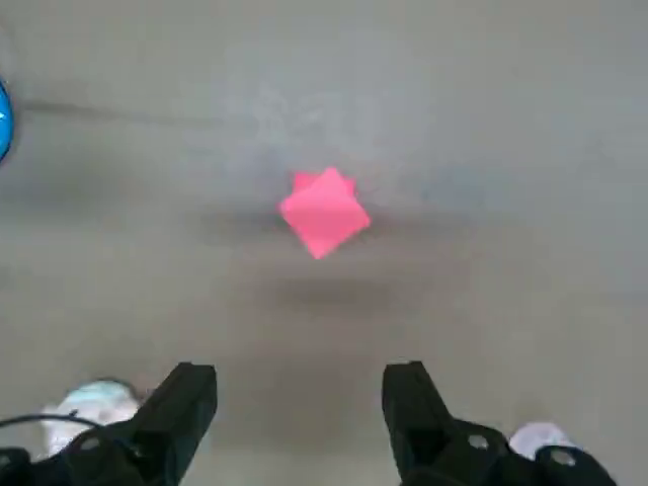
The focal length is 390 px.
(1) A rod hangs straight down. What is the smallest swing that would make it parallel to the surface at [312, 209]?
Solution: 89°
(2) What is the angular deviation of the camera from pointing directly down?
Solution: 11°
